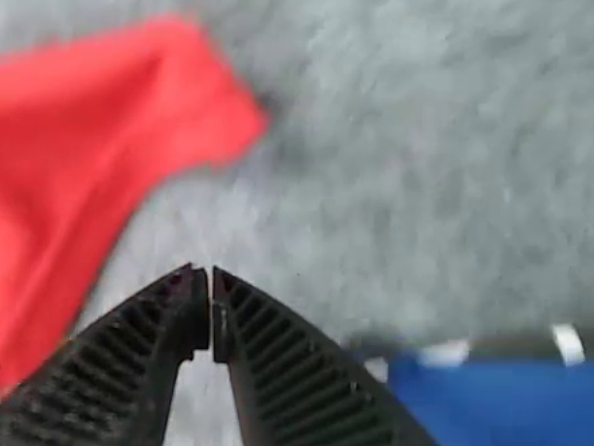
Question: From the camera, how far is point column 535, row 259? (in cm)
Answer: 16.0 cm

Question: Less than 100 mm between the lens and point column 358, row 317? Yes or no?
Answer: No

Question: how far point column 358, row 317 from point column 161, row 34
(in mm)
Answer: 87 mm

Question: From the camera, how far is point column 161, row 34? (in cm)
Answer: 14.8 cm

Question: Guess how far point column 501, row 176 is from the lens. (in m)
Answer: 0.157 m

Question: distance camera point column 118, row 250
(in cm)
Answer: 15.5 cm

